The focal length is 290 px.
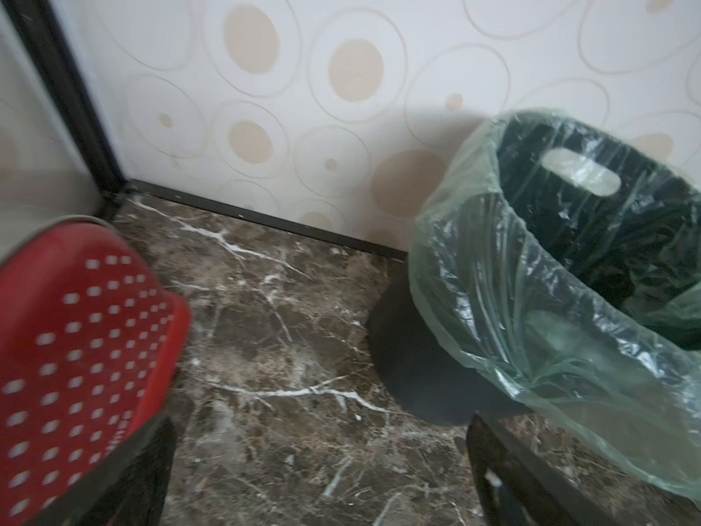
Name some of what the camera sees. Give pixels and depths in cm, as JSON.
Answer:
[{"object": "black bin", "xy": [415, 364], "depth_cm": 28.6}]

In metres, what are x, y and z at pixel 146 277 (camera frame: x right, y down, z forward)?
(-0.174, 0.011, 0.232)

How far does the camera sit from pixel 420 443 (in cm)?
33.6

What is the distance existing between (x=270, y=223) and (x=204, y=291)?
15.4 cm

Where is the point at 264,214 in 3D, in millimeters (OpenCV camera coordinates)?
(-142, -74, 465)

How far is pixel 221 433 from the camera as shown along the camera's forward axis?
0.282 m

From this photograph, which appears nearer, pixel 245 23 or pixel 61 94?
pixel 245 23

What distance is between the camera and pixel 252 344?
336mm

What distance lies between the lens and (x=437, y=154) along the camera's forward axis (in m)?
0.384

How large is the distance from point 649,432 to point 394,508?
0.749ft

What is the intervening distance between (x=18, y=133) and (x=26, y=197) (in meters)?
0.065

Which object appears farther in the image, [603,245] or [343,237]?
[343,237]

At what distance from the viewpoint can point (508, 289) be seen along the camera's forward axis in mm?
174

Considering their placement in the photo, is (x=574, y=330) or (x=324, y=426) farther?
(x=324, y=426)

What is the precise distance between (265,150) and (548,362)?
0.365m

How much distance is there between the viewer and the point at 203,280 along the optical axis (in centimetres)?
35.9

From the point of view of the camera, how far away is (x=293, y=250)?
1.389 feet

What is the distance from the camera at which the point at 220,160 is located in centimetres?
40.0
